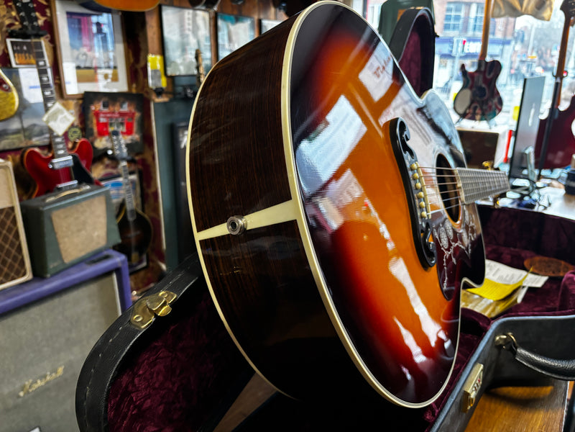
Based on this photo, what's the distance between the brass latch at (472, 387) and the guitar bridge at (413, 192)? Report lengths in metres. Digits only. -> 0.284
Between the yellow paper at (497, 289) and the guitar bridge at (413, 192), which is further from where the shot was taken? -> yellow paper
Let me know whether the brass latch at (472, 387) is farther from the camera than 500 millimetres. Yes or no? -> Yes
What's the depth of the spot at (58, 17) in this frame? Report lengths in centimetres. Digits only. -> 141.4
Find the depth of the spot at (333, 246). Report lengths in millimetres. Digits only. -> 568
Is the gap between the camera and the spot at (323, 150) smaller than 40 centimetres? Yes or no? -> No
